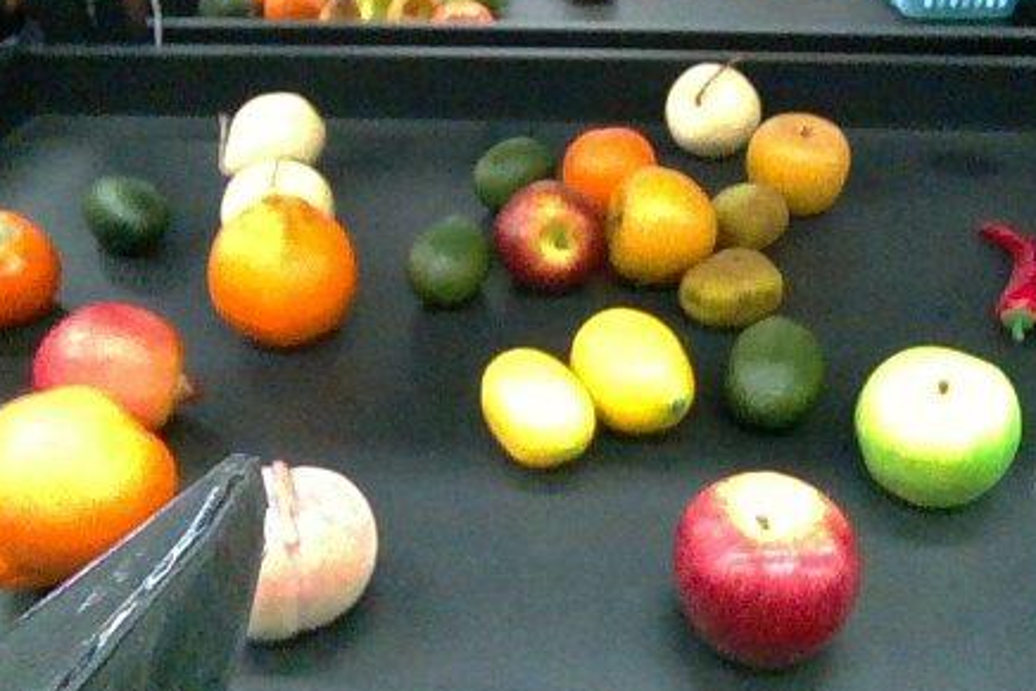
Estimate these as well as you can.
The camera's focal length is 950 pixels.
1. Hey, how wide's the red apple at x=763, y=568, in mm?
83
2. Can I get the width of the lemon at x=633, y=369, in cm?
6.3
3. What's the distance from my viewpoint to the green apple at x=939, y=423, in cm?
50.1
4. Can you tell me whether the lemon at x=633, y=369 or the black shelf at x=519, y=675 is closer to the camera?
black shelf
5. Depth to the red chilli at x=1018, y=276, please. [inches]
27.8
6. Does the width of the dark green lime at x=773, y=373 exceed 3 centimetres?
yep
